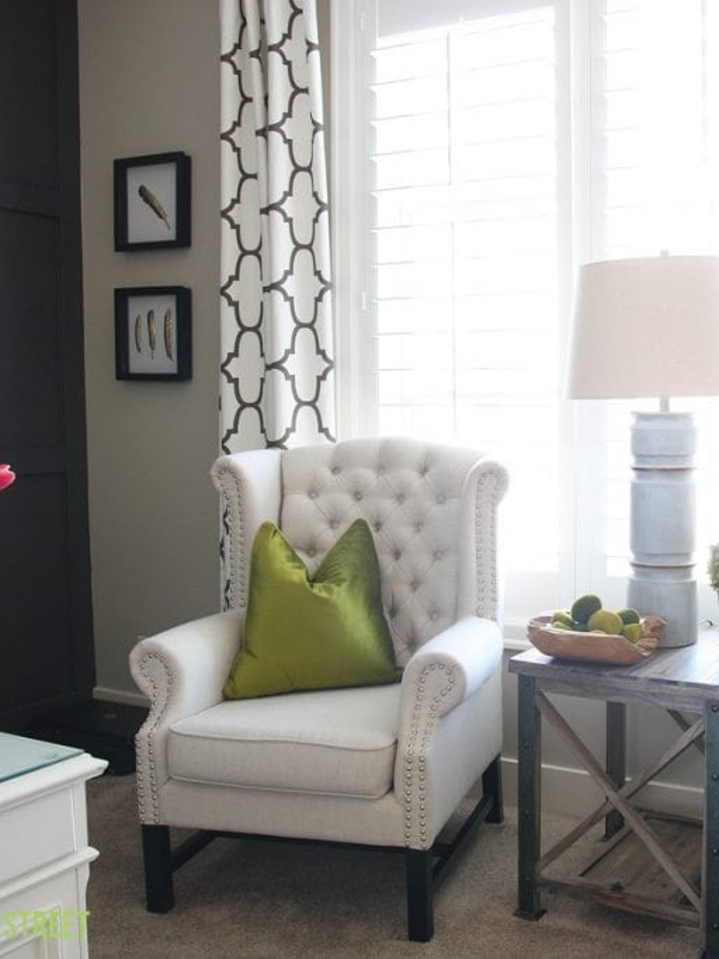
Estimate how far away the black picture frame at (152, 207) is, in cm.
366.6
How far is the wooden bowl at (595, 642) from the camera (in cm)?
236.5
